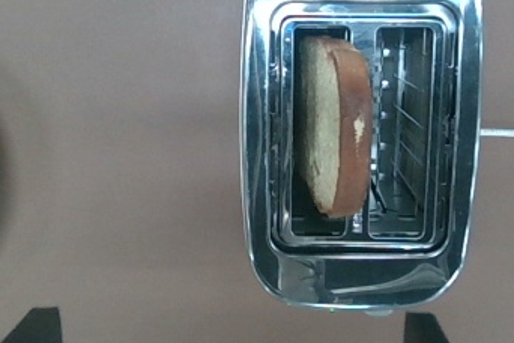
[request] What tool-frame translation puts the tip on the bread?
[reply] The arm brings its fingertips to the bread by translating the gripper 4.5 cm to the right, 3.9 cm up and 17.0 cm forward.
